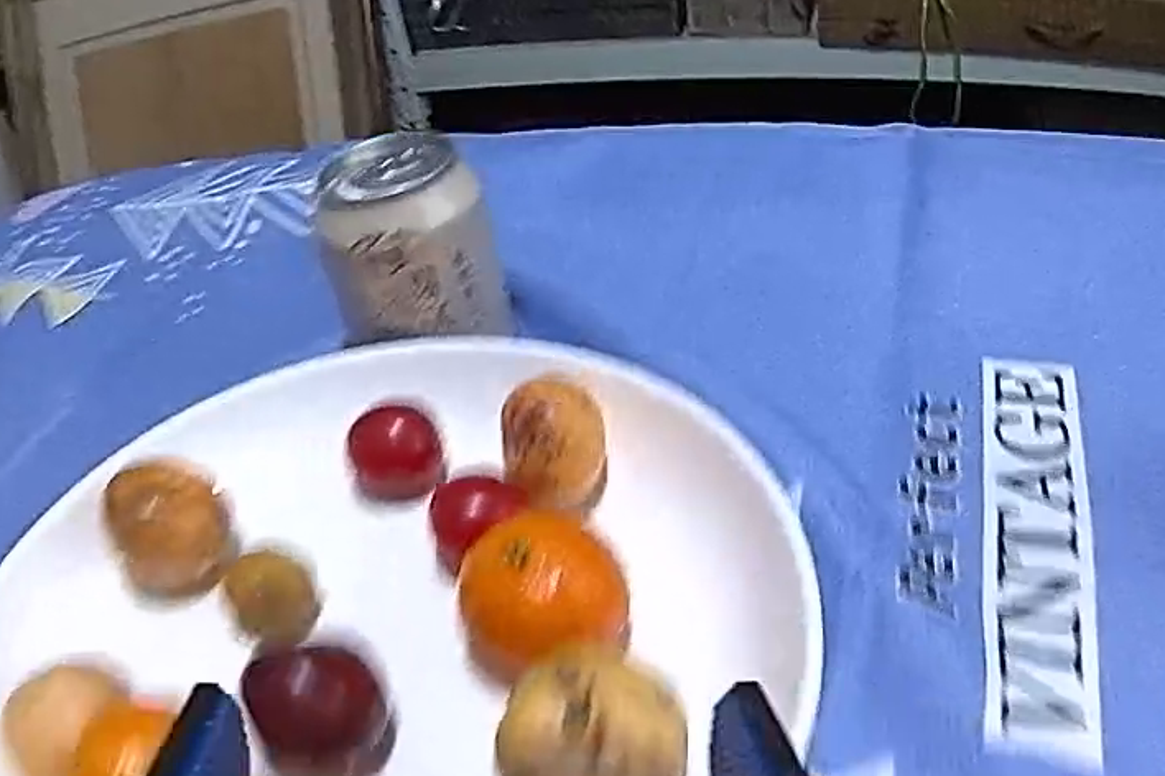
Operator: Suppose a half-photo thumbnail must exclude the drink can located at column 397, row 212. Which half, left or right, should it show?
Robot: Right.
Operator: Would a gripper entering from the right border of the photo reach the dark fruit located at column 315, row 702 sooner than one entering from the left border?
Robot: No.
